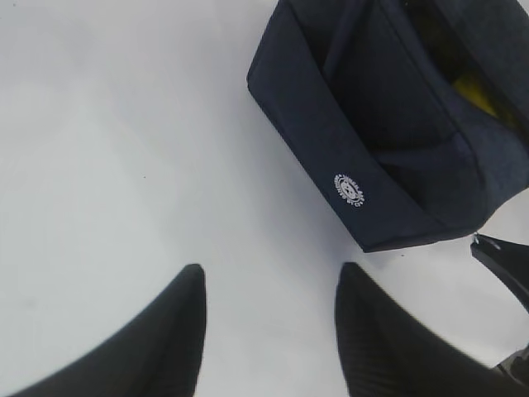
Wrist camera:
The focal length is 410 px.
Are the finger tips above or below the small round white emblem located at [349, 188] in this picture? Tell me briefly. In the picture, the finger tips are below the small round white emblem located at [349, 188].
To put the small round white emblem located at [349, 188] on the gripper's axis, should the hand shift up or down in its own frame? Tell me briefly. The gripper should go down.
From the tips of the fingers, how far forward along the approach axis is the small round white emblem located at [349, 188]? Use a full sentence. Moving straight along its axis, the tool tip reaches the level of the small round white emblem located at [349, 188] after 215 millimeters.
